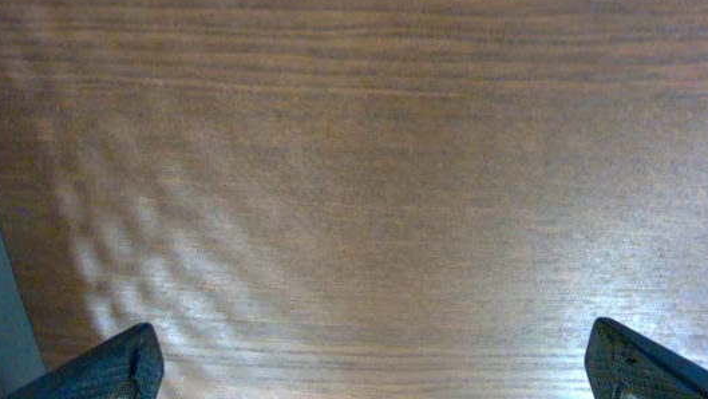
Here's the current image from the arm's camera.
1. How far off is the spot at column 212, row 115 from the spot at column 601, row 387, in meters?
0.187 m.
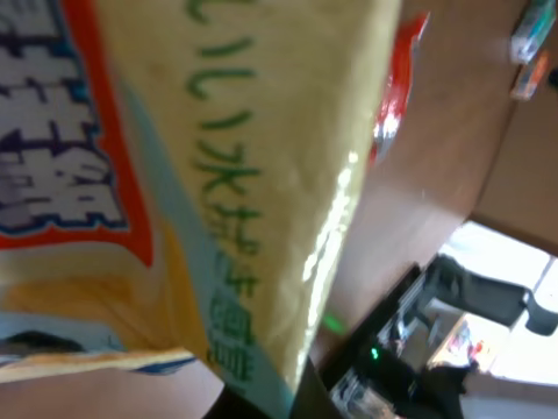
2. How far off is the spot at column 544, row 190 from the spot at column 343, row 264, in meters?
0.613 m.
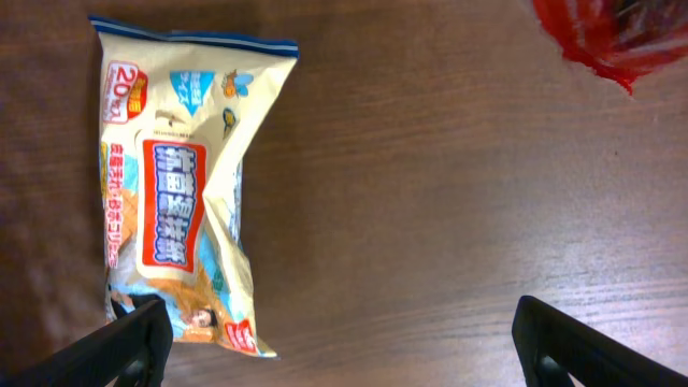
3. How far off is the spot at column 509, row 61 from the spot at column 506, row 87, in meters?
0.019 m.
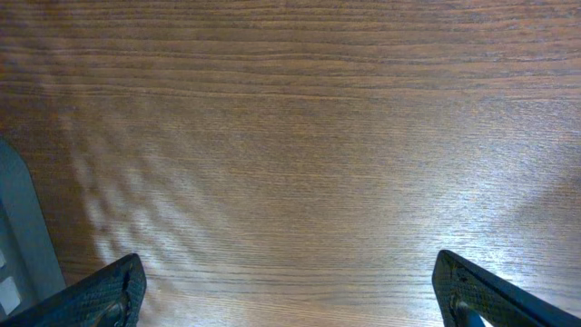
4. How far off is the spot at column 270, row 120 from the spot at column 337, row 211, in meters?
0.082 m.
